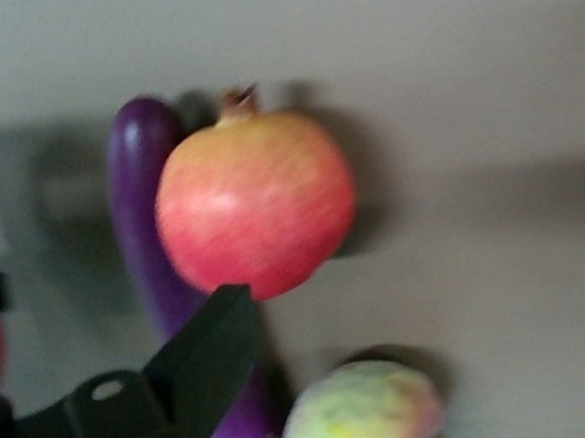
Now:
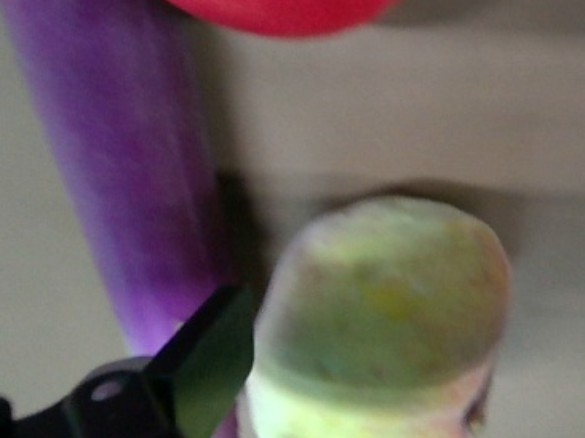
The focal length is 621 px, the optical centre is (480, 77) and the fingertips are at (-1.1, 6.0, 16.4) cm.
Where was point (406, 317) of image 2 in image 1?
out of view
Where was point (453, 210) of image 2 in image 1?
[393, 365]
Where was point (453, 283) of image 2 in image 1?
[380, 416]
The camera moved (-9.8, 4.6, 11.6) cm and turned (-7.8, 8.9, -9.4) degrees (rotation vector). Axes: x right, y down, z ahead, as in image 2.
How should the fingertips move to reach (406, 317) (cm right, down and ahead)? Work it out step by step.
In image 1: out of view, so can't triangulate
Estimated depth ≈ 14.9 cm
Right of the camera = (x − centre x) × depth ÷ focal length = (406 − 480) × 14.9 ÷ 621 = -1.8 cm
Down from the camera = (y − centre y) × depth ÷ focal length = (317 − 77) × 14.9 ÷ 621 = 5.8 cm
Offset = (right, down, depth) − fingertips = (-1.8, 5.8, 14.9) − (-1.1, 6.0, 16.4) = (-0.7, -0.2, -1.5) cm
Would closing now pinch that exact spot? yes
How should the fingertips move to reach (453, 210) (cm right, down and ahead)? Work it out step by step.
In image 1: (393, 365)
Lens distortion: small
Corrected for the turn = (393, 365) rotated by (7.8, -8.9, 9.4) degrees = (260, 252)
Shift in x = 260 − 453 = -193 px
Pixels from centre = 260 − 480 = -220 px
Depth = (focal length × move right − pixels from centre × move ahead) ÷ shift = (621 × (-9.8) − (-220) × 11.6) ÷ (-193) = (-6085.8 − (-2552)) ÷ (-193) = -3533.8 ÷ (-193) = 18.3 cm
Right of the camera = (x − centre x) × depth ÷ focal length = (453 − 480) × 18.3 ÷ 621 = -0.8 cm
Down from the camera = (y − centre y) × depth ÷ focal length = (210 − 77) × 18.3 ÷ 621 = 3.9 cm
Offset = (right, down, depth) − fingertips = (-0.8, 3.9, 18.3) − (-1.1, 6.0, 16.4) = (0.3, -2.1, 1.9) cm
Would closing now pinch that exact spot? no
